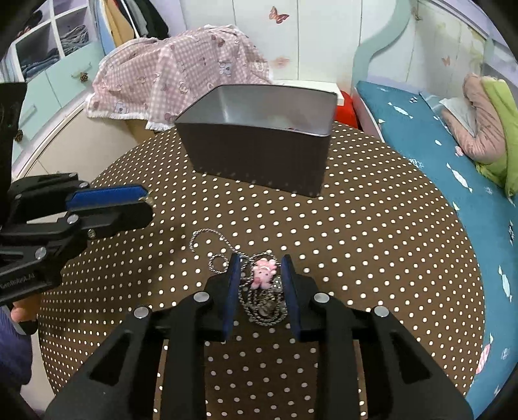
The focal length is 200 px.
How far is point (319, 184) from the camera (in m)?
0.170
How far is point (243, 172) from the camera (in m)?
0.190
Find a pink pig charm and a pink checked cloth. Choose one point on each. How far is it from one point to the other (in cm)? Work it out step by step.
Pink pig charm: at (263, 270), depth ≈ 13.9 cm
Pink checked cloth: at (150, 79), depth ≈ 58.1 cm
Difference in the image plane ≈ 71.3 cm
Depth difference = 58.1 - 13.9 = 44.2 cm
Distance = √(difference in the image plane² + depth difference²) = √(71.3² + 44.2²) = 83.9 cm
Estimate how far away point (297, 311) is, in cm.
7.1
